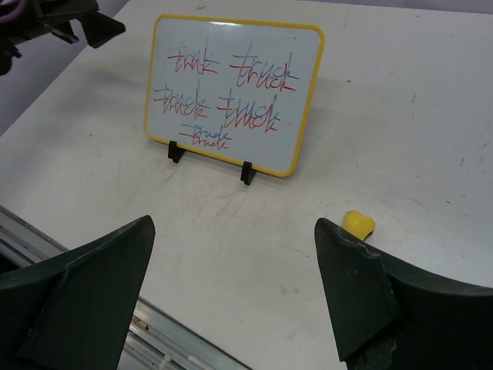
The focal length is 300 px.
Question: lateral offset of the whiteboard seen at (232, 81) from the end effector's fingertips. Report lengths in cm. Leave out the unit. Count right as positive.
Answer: -1.8

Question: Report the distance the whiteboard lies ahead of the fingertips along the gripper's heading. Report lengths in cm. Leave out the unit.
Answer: 34.0

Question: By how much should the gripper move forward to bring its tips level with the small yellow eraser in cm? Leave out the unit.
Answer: 13.5

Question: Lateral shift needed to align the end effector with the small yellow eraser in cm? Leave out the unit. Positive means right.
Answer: +15.3

